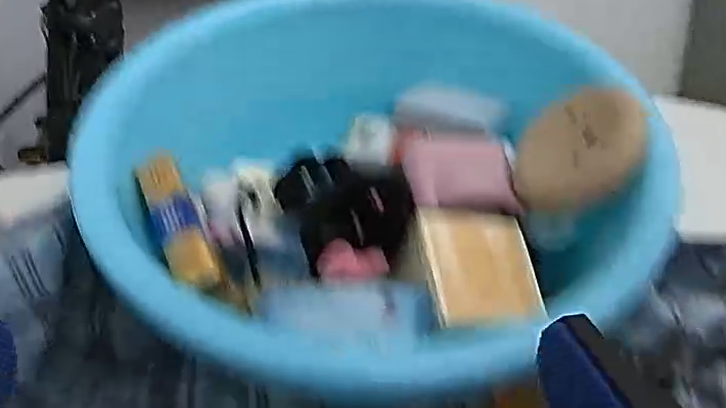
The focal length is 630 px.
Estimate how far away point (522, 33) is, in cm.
37.5
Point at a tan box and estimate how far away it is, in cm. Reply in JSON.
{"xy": [485, 275], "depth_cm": 27.1}
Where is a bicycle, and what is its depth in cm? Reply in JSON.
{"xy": [65, 19], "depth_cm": 98.2}
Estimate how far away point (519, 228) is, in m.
0.300
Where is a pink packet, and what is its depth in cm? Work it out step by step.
Position in the image: (459, 168)
Endpoints: (402, 168), (510, 176)
Size in pixels = √((510 − 402)² + (176 − 168)²) = 108 px
True size ≈ 5.9 cm
Distance = focal length × true size / size in pixels = 630 × 5.9 / 108 = 34.4 cm
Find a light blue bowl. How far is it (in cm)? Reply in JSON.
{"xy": [260, 60], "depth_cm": 41.2}
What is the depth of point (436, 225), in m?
0.286
